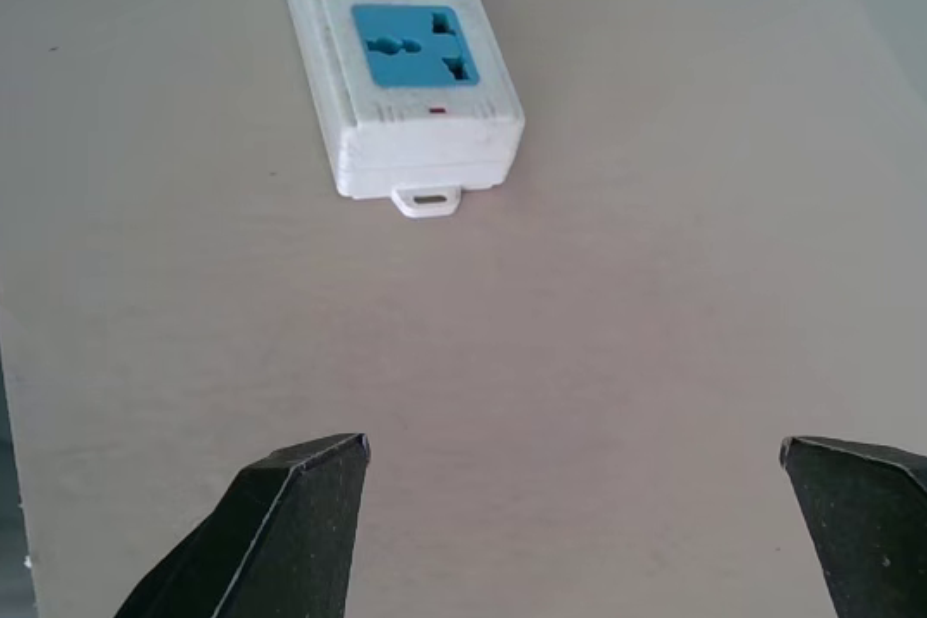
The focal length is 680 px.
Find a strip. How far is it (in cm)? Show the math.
Location: (403, 71)
Edges: (318, 107), (503, 58)
Size in the image = sqrt((503 - 318)^2 + (107 - 58)^2) = 191 px
Actual size ≈ 6.4 cm
Distance = focal length * actual size / size in the image = 680 * 6.4 / 191 = 22.8 cm
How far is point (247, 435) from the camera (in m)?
0.196
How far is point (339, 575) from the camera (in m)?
0.090
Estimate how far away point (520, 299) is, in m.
0.241
